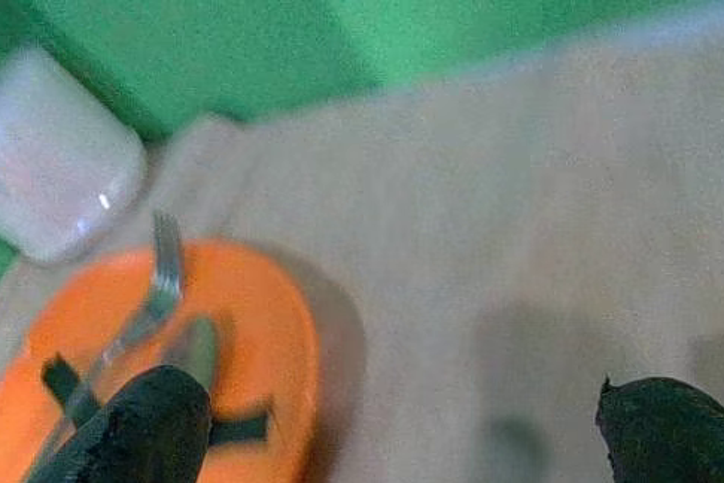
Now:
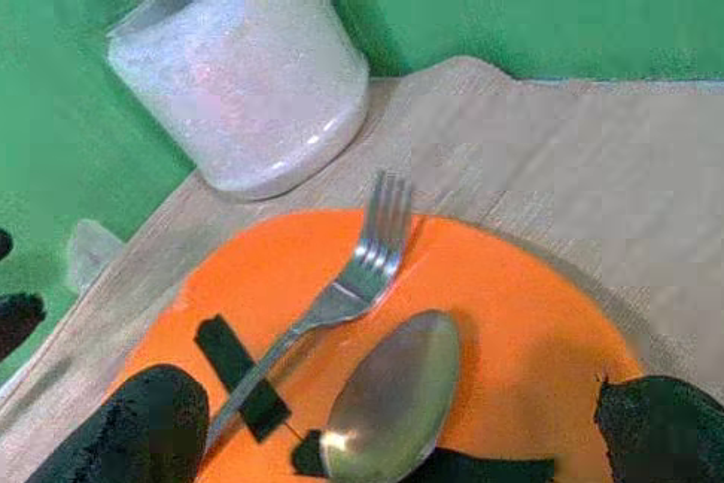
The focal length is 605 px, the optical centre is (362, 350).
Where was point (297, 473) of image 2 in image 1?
hidden
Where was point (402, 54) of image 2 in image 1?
[162, 120]
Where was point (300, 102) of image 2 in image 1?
[84, 174]
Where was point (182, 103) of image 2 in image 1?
out of view
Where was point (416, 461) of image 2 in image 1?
hidden
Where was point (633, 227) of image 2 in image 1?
[321, 208]
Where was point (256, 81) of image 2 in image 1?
[41, 165]
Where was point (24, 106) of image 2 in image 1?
out of view
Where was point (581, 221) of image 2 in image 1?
[292, 213]
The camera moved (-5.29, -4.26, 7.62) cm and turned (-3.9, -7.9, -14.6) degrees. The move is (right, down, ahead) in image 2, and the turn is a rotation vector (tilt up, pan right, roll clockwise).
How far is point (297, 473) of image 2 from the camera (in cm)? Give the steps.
In image 1: hidden, so can't triangulate
Depth by eye ≈ 21.4 cm
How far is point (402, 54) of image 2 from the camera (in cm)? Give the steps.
In image 1: (162, 120)
Lens distortion: small
With the camera's turn undone = (162, 120) rotated by (3.9, 7.9, 14.6) degrees = (314, 46)
Parallax in x = 314 − 402 = -88 px
Pixels from centre = 314 − 362 = -48 px
Depth = (focal length × move right − pixels from centre × move ahead) / parallax = (605 × (-5.29) − (-48) × 7.62) / (-88) = (-3200.45 − (-365.76)) / (-88) = -2834.69 / (-88) = 32.2 cm
